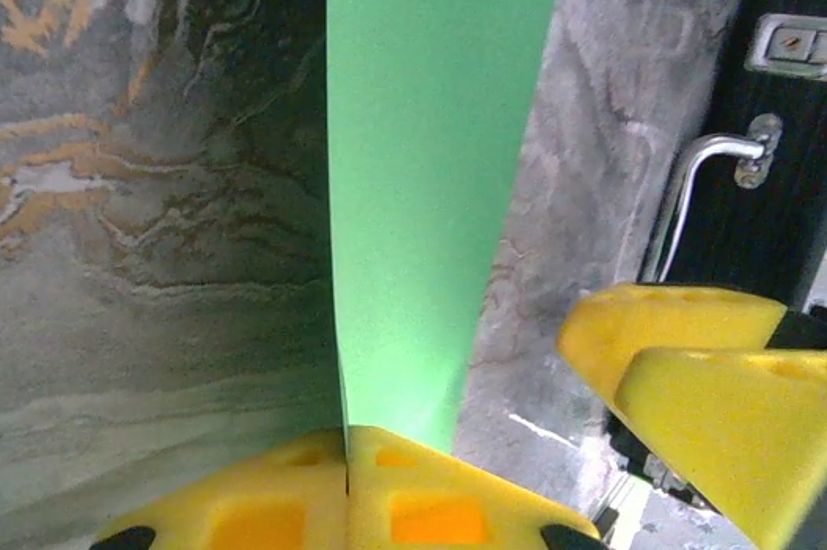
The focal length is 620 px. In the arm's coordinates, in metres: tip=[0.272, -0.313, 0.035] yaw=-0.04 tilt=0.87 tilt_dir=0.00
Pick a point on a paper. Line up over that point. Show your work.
Paper: pixel (445, 120)
Where the gripper would land: (250, 403)
Gap right in the image ~ 0.048 m
Gap up in the image ~ 0.040 m
Image right, in the arm's axes = (cos(yaw), sin(yaw)) = (cos(-0.04), sin(-0.04)) = (0.999, -0.040)
Image up, in the arm's axes = (-sin(yaw), cos(yaw)) = (0.040, 0.999)
Move = gap right * image right + gap up * image up = 0.048 * (0.999, -0.040) + 0.040 * (0.040, 0.999) = (0.050, 0.038) m
Target = tip + move = (0.272, -0.313) + (0.050, 0.038) = (0.322, -0.275) m
Distance to move = sqrt(0.050**2 + 0.038**2) = 0.063 m
Lined up before moving (within 0.02 m)? 0.063 >= 0.02, so no
